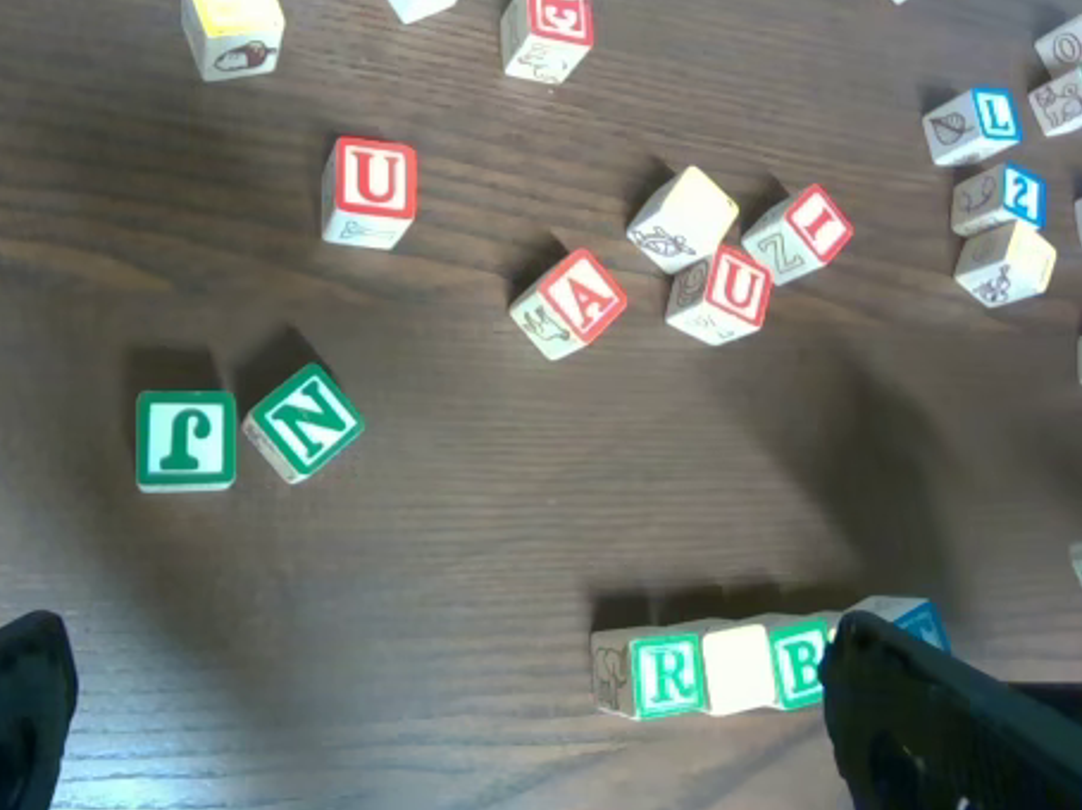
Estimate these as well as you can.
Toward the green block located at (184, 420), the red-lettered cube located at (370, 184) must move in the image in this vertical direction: down.
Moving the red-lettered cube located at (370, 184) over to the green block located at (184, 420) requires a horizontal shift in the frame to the left.
